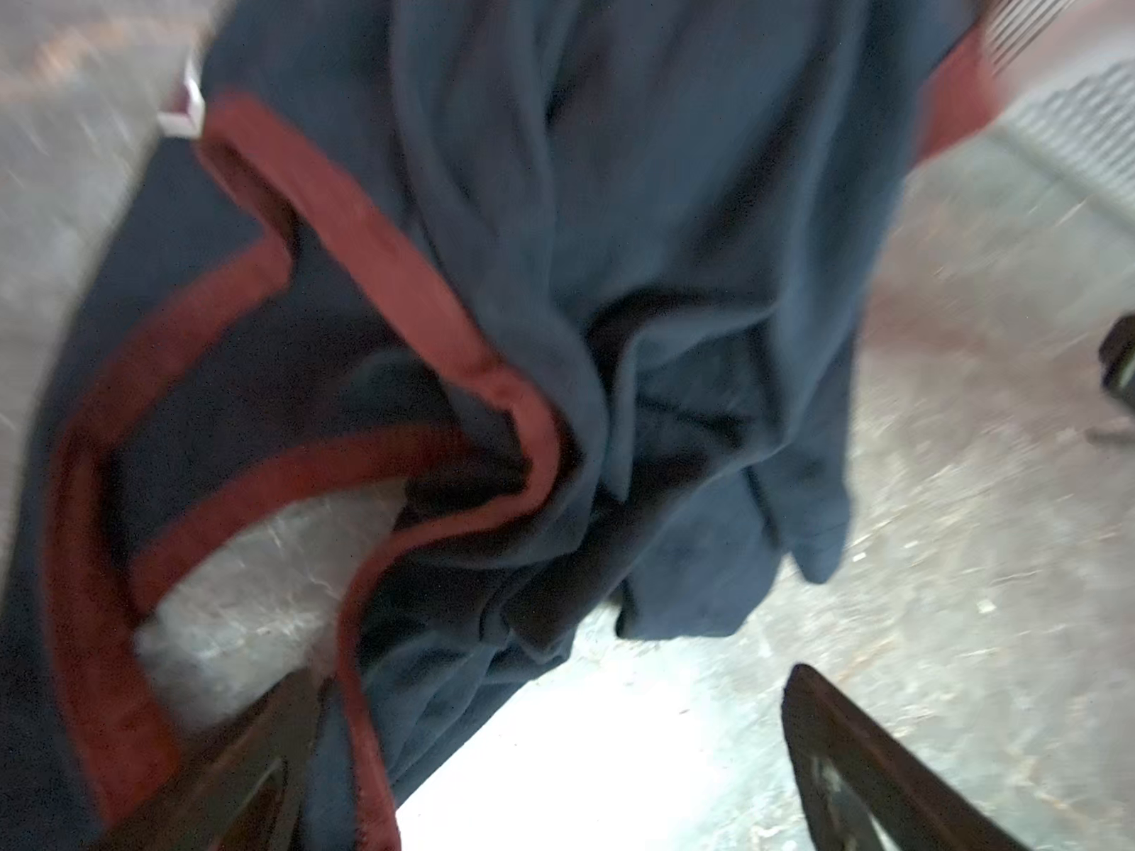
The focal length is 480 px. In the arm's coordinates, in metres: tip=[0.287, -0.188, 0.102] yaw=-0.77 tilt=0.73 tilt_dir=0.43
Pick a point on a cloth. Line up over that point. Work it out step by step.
Cloth: pixel (494, 261)
Spot straight below the gripper: (491, 641)
Offset right in the image: about -0.011 m
Offset up in the image: about 0.090 m
Image right, in the arm's axes = (cos(yaw), sin(yaw)) = (cos(-0.77), sin(-0.77)) = (0.718, -0.696)
Image up, in the arm's axes = (-sin(yaw), cos(yaw)) = (0.696, 0.718)
Move = offset right * image right + offset up * image up = -0.011 * (0.718, -0.696) + 0.090 * (0.696, 0.718) = (0.055, 0.072) m
Target = tip + move = (0.287, -0.188) + (0.055, 0.072) = (0.342, -0.116) m
Length of the move = sqrt(0.055^2 + 0.072^2) = 0.091 m
Already lined up (within 0.02 m)? 0.091 >= 0.02, so no
